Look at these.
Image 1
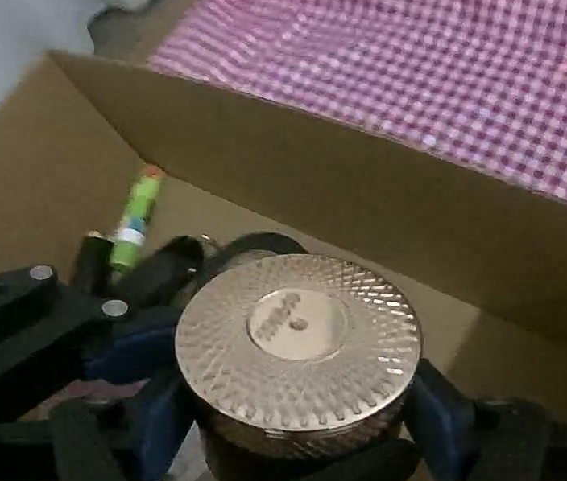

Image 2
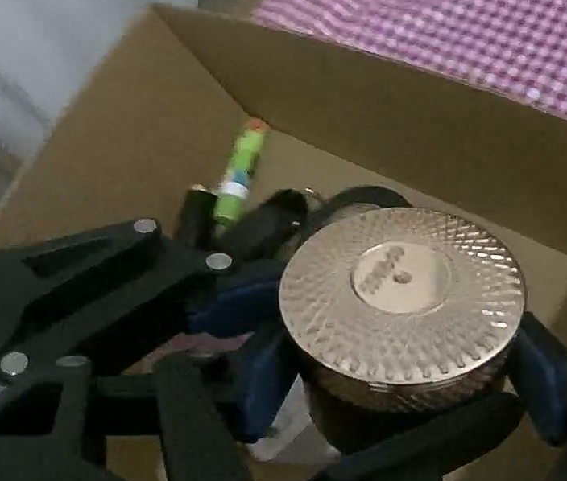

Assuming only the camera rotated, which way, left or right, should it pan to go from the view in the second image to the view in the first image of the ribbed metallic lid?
Right.
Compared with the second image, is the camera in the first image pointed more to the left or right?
Right.
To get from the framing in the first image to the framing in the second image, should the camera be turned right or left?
Left.
